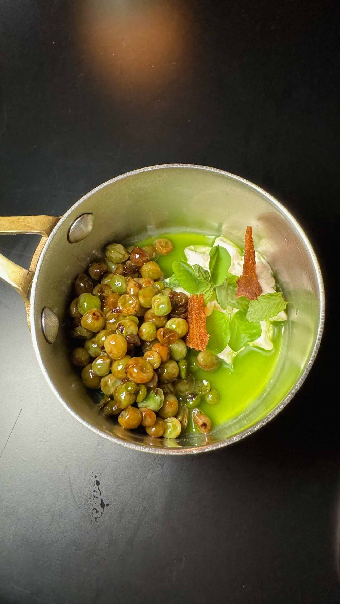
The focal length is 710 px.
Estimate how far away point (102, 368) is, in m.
0.299
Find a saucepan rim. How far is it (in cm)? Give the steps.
Location: (287, 395)
Edges: (127, 446), (249, 180)
Span in pixels = √((249 - 127)² + (446 - 180)²) = 293 px
Real span ≈ 11.3 cm
Distance from the camera = focal length · real span / span in pixels = 710 · 11.3 / 293 = 27.4 cm
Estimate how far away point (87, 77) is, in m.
0.369
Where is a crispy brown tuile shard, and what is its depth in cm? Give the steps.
Location: (249, 271)
Edges: (249, 226), (249, 300)
Span in pixels = 300 - 226 = 74 px
Real span ≈ 3.1 cm
Distance from the camera = focal length · real span / span in pixels = 710 · 3.1 / 74 = 29.7 cm
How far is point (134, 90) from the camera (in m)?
0.365
